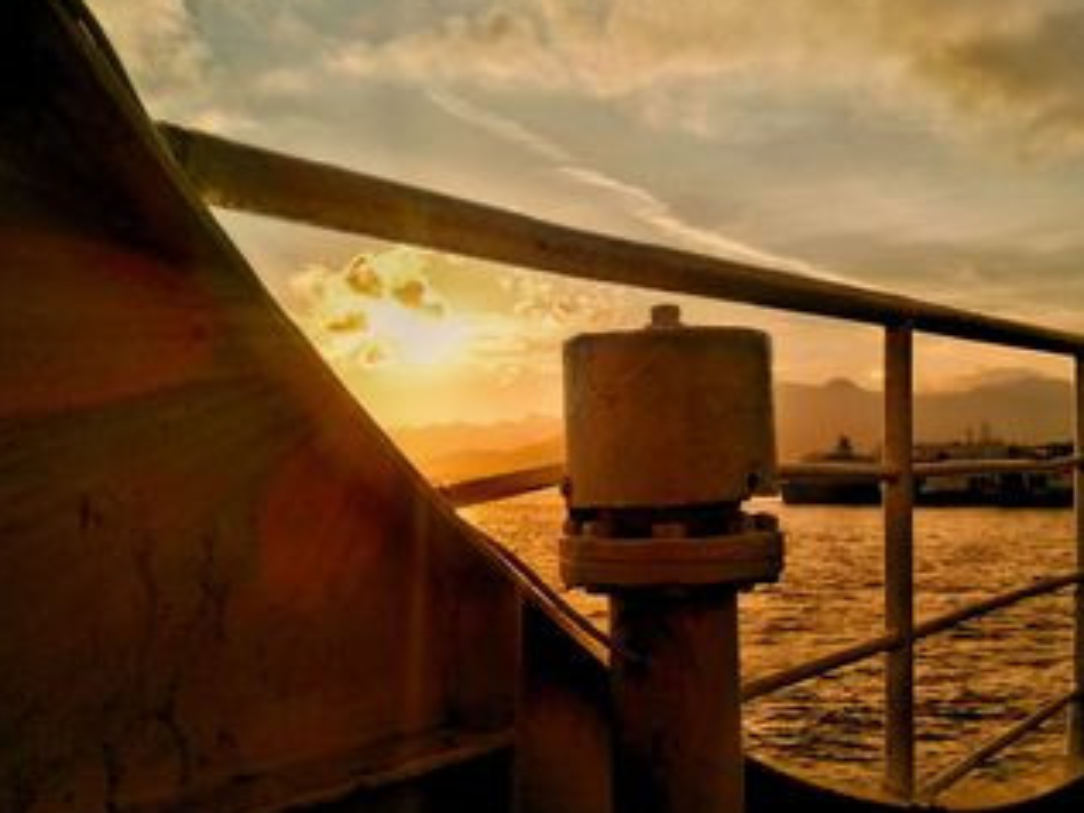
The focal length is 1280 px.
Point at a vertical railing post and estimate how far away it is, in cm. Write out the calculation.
Position in the image: (897, 554)
Edges: (897, 324), (900, 797)
Size in pixels = √((900 − 897)² + (797 − 324)²) = 473 px
Physical size ≈ 92.3 cm
Distance from the camera = focal length × physical size ÷ size in pixels = 1280 × 92.3 ÷ 473 = 249.8 cm
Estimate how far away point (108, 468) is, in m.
1.276
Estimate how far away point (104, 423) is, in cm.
127.2
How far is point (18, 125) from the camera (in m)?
1.209
